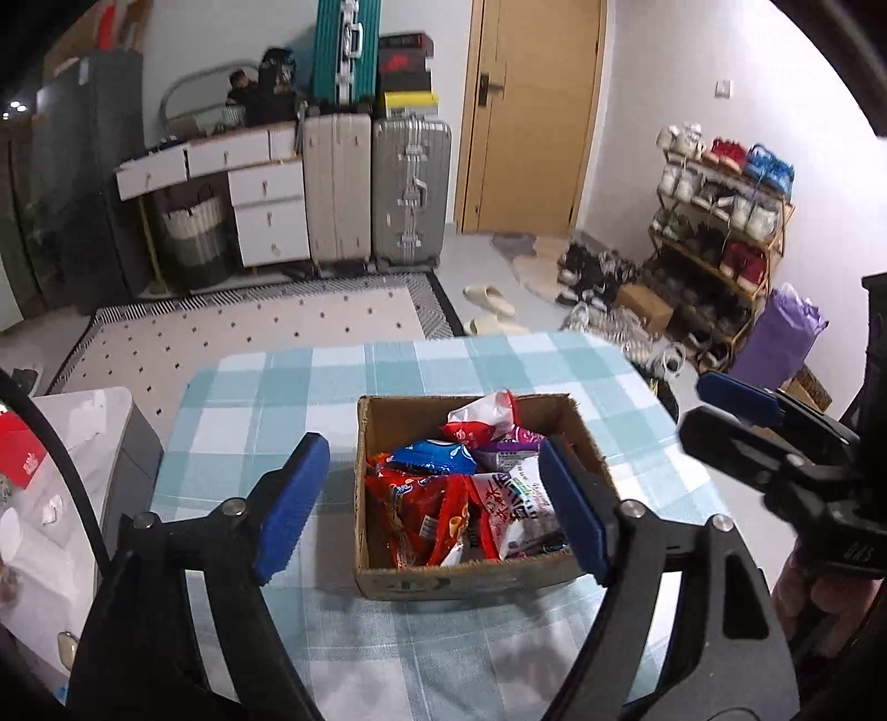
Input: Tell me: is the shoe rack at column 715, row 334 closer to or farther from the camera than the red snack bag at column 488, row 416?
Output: farther
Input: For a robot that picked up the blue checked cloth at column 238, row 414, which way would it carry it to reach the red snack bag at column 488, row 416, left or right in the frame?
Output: right
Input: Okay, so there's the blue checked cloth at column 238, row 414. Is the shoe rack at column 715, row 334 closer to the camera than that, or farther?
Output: farther
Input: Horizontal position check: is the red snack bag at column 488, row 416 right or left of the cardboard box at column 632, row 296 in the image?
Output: left
